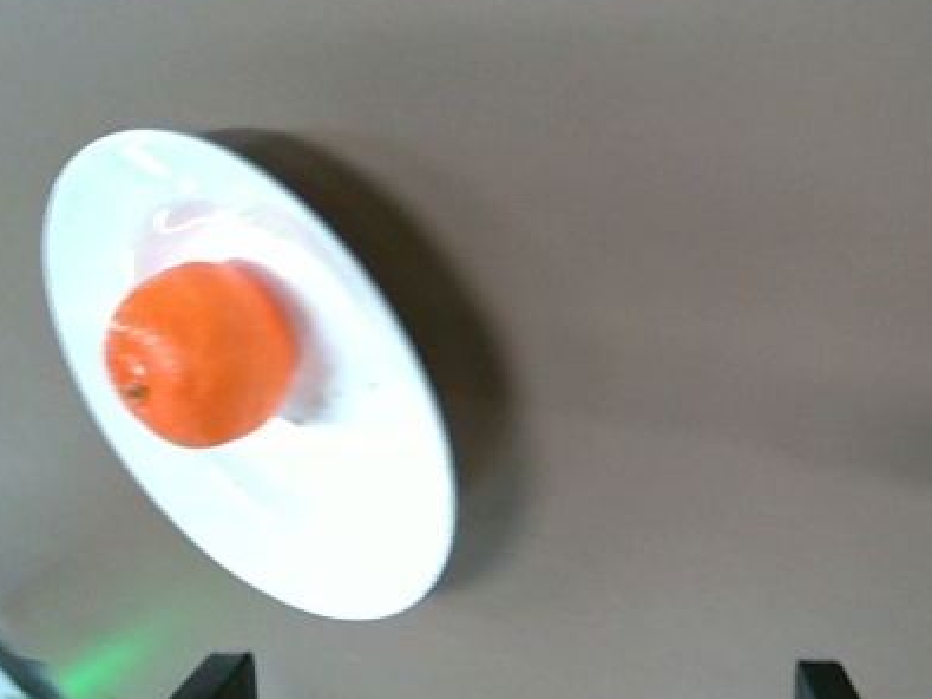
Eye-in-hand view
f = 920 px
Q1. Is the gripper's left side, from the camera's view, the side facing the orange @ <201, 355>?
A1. yes

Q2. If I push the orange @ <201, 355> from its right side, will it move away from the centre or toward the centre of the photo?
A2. away from the centre

